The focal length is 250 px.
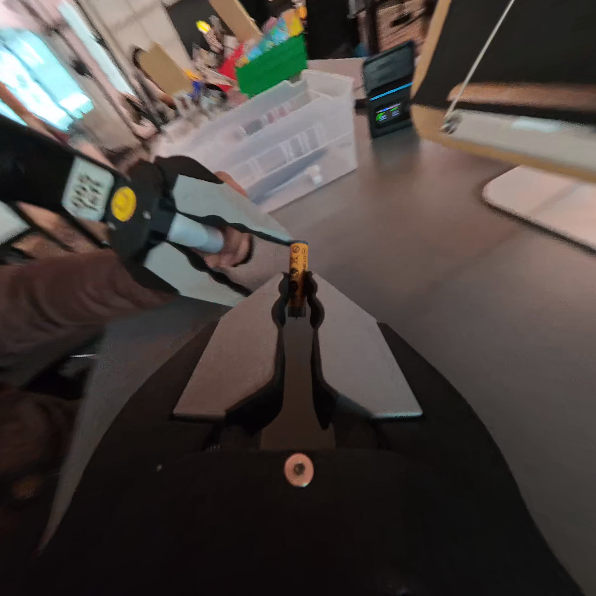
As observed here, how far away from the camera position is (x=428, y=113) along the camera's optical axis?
202 millimetres

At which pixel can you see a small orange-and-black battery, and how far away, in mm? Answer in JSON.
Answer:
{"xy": [298, 280], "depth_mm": 140}

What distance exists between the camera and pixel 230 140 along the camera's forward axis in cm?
46.1

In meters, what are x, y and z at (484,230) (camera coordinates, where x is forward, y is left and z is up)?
(0.220, -0.164, 0.059)

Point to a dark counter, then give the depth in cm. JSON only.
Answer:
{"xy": [435, 274], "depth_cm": 21.1}

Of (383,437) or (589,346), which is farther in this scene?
(589,346)

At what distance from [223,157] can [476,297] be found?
1.006 feet

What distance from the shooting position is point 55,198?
0.16 metres

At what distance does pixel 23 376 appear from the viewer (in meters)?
0.44

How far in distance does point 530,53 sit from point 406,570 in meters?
0.23

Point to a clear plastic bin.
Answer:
(290, 135)

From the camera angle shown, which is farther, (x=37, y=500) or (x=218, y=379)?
(x=37, y=500)

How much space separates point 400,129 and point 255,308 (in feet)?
1.42

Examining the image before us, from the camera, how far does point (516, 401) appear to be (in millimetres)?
142

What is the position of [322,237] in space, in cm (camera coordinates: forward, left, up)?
(29.6, -3.0, 7.2)

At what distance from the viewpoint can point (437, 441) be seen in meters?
0.06

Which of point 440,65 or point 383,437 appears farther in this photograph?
point 440,65

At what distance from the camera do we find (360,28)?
130.60 inches

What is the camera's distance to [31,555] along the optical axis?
24.7 cm

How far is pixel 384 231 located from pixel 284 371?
0.18 metres
